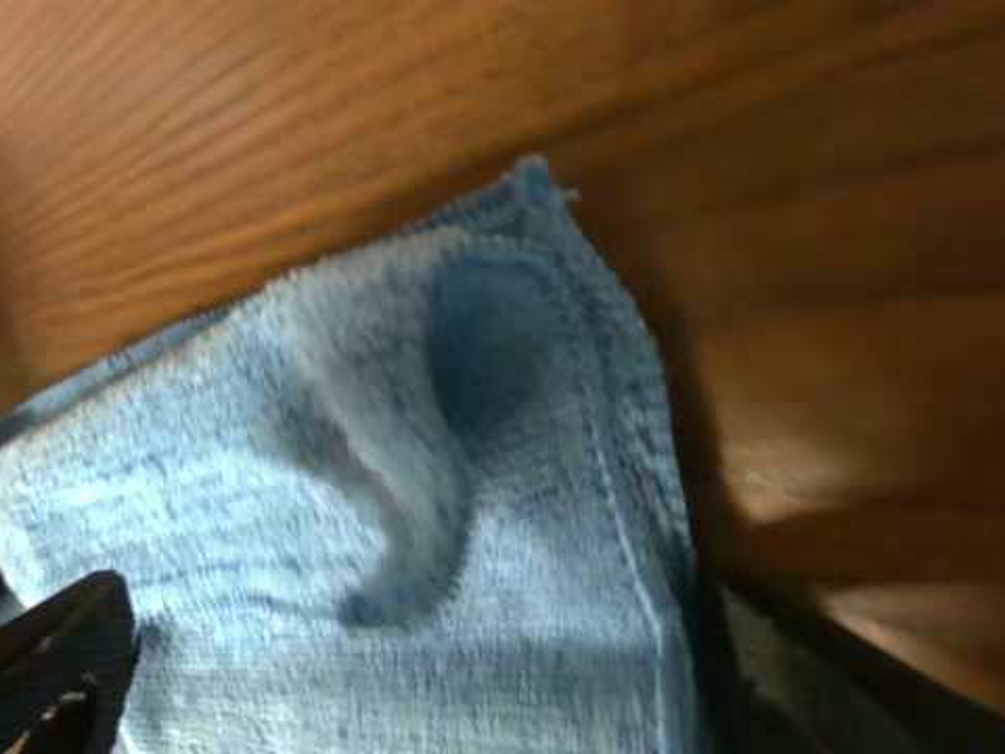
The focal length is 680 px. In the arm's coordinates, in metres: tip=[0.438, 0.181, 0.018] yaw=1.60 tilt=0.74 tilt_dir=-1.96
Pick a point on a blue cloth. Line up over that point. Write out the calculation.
Blue cloth: pixel (371, 522)
Spot straight below the gripper: (481, 578)
Error right in the picture ~ -0.018 m
Error up in the picture ~ 0.007 m
Picture right, in the arm's axes = (cos(yaw), sin(yaw)) = (cos(1.60), sin(1.60)) = (-0.029, 1.000)
Picture up, in the arm's axes = (-sin(yaw), cos(yaw)) = (-1.000, -0.029)
Move = error right * picture right + error up * picture up = -0.018 * (-0.029, 1.000) + 0.007 * (-1.000, -0.029) = (-0.006, -0.018) m
Target = tip + move = (0.438, 0.181) + (-0.006, -0.018) = (0.432, 0.163) m
Distance to move = sqrt((-0.006)**2 + (-0.018)**2) = 0.019 m
Already lined up (within 0.02 m)? 0.019 < 0.02, so yes
